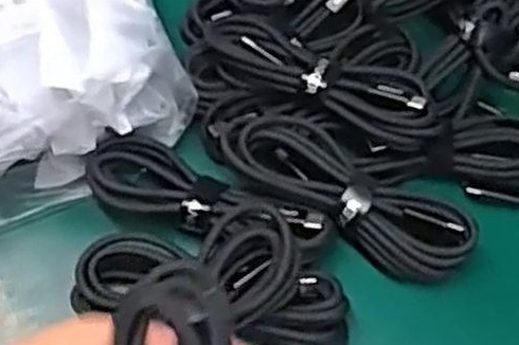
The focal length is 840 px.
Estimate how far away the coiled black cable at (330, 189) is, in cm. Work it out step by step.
Edge pixels: (214, 124), (463, 268)
True size ~ 12.5 cm
Apparent size = sqrt((463 - 214)**2 + (268 - 124)**2) = 288 px
Distance = focal length * true size / apparent size = 840 * 12.5 / 288 = 36.5 cm
